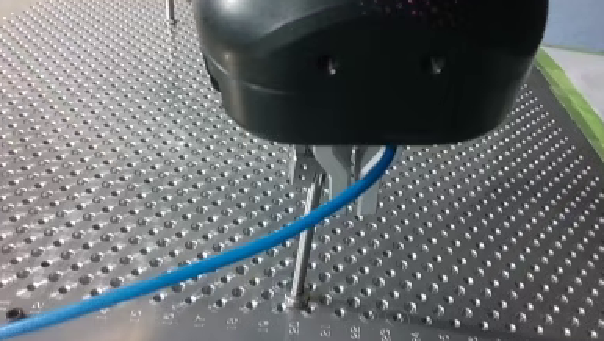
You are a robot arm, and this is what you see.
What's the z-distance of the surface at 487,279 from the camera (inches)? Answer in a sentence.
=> The surface at 487,279 appears at a camera distance of 14.1 inches.
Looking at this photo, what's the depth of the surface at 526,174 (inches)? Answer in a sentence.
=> In camera coordinates, the surface at 526,174 has a depth of 19.1 inches.
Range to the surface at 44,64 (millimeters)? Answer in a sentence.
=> From the lens, the surface at 44,64 is about 554 millimeters away.
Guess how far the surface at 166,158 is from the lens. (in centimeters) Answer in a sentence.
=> In this image, the depth of the surface at 166,158 is roughly 43.7 centimeters.
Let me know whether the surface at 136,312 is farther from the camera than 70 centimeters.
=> Nope
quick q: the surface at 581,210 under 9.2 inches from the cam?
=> Nope
